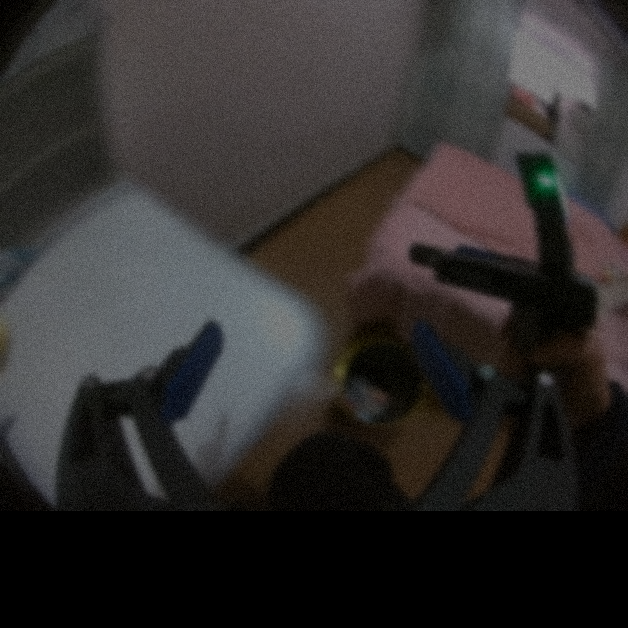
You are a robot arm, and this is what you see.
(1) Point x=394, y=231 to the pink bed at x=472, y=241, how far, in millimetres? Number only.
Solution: 322
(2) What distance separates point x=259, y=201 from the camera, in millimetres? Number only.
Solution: 988
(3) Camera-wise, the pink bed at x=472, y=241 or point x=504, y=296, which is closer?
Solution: point x=504, y=296
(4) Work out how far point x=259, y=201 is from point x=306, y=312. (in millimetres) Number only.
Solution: 867
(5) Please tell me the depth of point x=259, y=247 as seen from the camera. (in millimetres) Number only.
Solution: 1134
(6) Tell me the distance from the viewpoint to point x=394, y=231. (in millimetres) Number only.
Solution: 656
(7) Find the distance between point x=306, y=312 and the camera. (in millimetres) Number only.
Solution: 197
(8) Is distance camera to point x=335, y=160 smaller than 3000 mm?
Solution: yes
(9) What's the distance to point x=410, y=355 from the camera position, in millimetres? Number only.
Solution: 576
